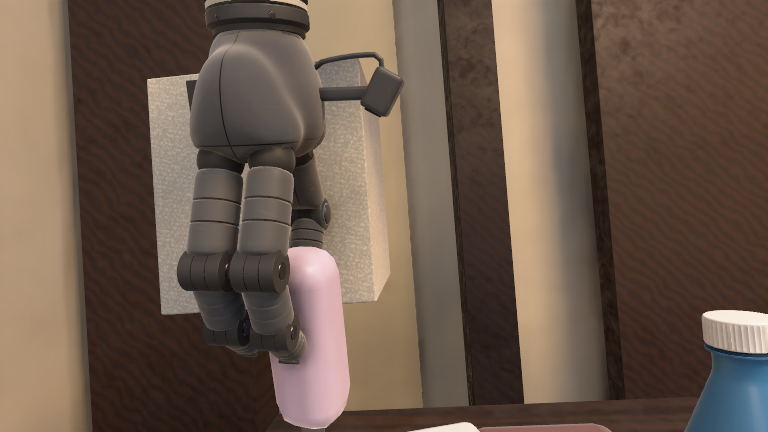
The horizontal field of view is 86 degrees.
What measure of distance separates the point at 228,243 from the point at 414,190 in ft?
3.543

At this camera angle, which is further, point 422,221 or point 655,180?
point 422,221

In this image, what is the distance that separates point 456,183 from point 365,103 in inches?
32.34

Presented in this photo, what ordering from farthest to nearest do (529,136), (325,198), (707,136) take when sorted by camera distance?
1. (529,136)
2. (707,136)
3. (325,198)

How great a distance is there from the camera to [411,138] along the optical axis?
4.209ft

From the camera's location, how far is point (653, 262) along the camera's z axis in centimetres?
101.1

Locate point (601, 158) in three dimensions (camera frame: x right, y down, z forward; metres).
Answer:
(0.551, -0.146, 1.040)

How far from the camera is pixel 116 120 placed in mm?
1041

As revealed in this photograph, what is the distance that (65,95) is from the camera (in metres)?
1.114

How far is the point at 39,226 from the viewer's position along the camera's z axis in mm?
1008

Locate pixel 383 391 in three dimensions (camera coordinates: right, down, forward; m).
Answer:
(-0.002, 0.525, 1.227)

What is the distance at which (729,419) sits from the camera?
22.4cm

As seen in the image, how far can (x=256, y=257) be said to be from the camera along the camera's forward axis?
0.206m

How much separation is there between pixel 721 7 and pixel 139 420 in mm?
1766

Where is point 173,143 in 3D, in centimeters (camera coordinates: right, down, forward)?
(-19.4, -6.7, 37.9)

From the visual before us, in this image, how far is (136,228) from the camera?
1.032 meters

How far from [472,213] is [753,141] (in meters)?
0.702

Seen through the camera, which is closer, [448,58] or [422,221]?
[448,58]

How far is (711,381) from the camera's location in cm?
23.9

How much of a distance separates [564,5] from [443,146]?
0.563m

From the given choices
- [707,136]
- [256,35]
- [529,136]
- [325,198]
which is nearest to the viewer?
[256,35]

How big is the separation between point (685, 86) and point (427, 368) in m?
1.030
